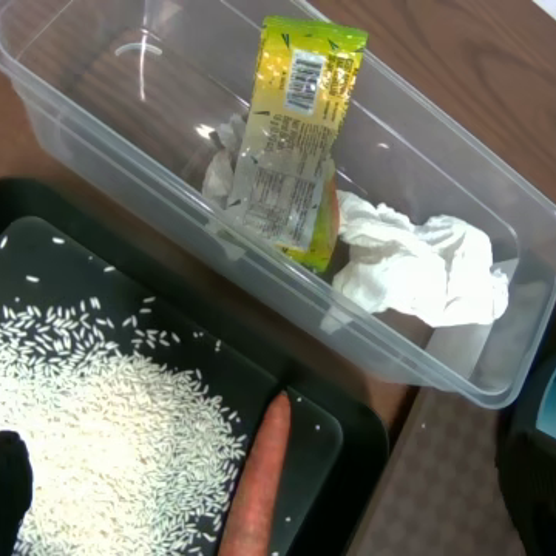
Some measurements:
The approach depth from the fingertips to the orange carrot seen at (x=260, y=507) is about 5 inches.
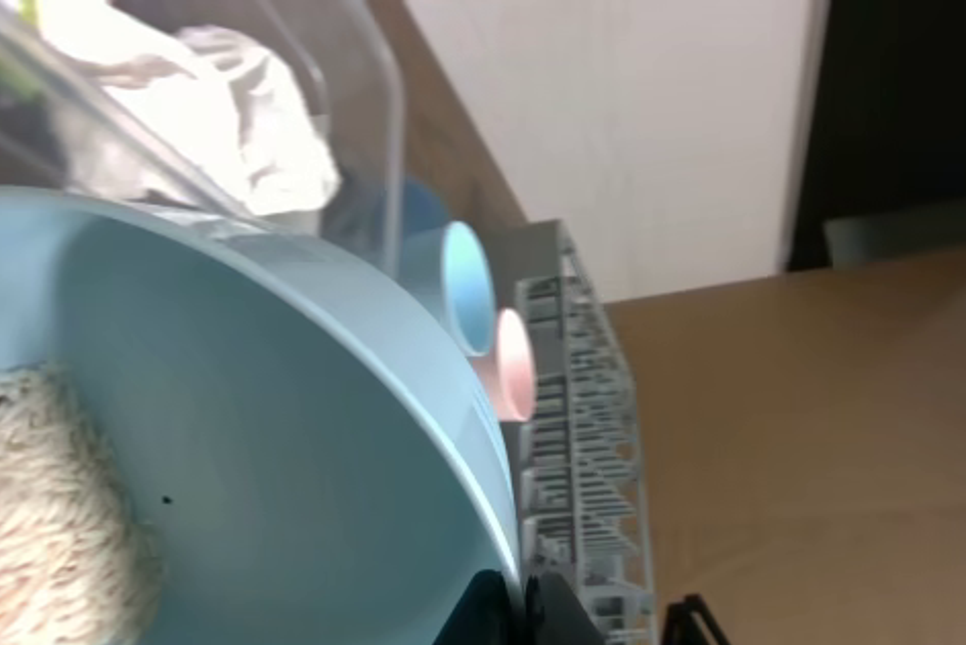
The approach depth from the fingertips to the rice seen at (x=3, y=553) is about 1 inch.
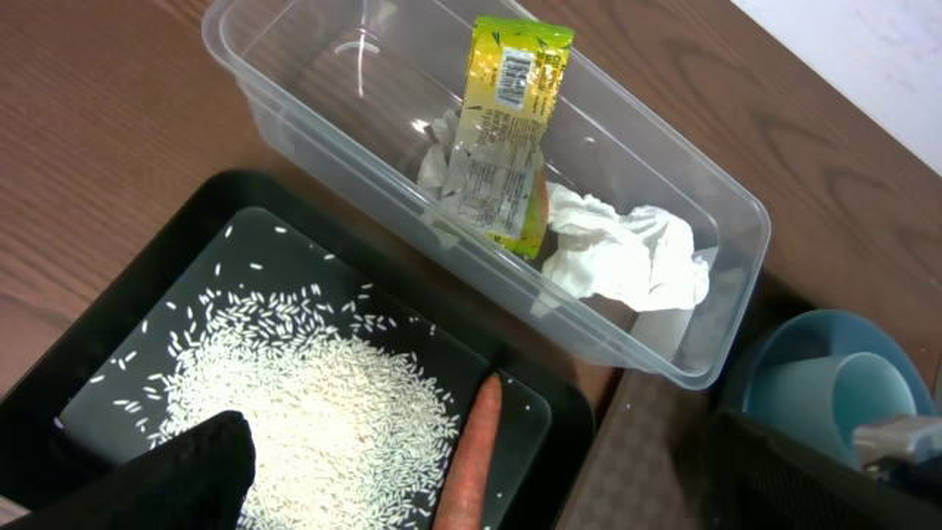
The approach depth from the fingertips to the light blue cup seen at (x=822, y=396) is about 6 inches.
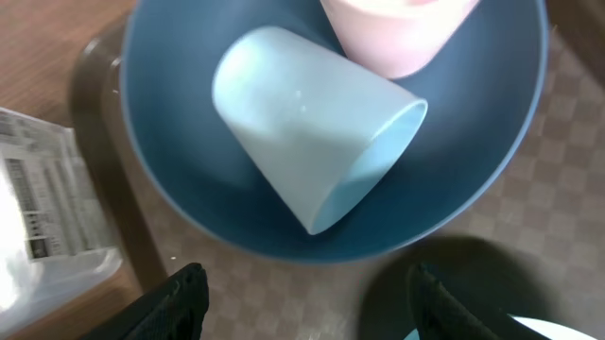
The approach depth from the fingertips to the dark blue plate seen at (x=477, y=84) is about 4 inches.
